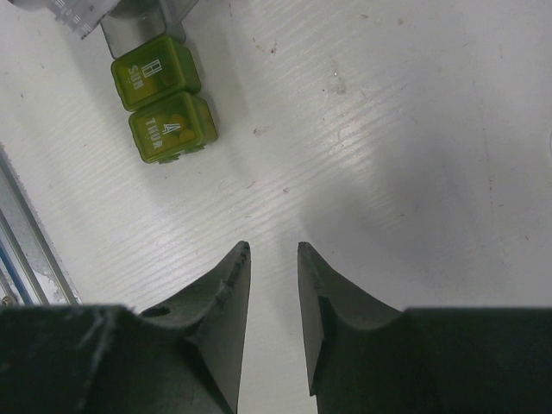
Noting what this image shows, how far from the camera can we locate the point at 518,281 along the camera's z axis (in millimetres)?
158

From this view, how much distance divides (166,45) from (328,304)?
0.15 m

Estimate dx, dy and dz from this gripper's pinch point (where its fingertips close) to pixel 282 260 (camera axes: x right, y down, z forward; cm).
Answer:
(0.4, 1.2, 4.6)

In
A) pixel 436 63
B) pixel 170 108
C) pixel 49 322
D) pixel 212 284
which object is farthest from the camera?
pixel 170 108

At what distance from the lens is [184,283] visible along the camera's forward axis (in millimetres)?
220

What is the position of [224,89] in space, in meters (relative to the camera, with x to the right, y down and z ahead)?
(-0.030, -0.067, 0.188)

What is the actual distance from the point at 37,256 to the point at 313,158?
23.6 cm

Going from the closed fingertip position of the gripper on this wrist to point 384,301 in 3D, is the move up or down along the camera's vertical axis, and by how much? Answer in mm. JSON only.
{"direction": "down", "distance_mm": 32}

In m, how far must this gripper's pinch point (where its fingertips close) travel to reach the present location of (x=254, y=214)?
0.05

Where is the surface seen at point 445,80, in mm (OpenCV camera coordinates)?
(78, -60, 154)

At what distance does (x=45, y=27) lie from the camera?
0.22m

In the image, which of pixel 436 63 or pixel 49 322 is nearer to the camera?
pixel 49 322

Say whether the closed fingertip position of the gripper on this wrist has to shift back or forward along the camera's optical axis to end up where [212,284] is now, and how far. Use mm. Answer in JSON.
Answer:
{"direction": "back", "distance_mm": 54}

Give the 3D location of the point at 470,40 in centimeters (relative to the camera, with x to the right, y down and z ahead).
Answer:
(8.6, -7.5, 14.8)

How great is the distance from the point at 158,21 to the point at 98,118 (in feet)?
0.25

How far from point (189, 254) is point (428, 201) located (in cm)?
14.4

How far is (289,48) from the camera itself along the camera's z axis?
0.568 feet

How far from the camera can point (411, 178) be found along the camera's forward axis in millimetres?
166

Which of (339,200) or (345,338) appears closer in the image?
(345,338)

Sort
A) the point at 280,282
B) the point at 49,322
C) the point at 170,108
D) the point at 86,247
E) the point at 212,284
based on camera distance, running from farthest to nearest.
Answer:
1. the point at 86,247
2. the point at 280,282
3. the point at 170,108
4. the point at 212,284
5. the point at 49,322

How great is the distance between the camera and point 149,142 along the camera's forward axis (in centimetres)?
18.0

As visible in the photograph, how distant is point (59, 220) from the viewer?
0.805 ft

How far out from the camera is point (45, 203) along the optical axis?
9.73 inches

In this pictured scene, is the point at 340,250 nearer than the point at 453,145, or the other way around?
the point at 453,145

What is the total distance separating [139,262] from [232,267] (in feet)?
0.48

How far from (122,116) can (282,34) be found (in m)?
0.11

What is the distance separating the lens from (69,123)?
227 mm
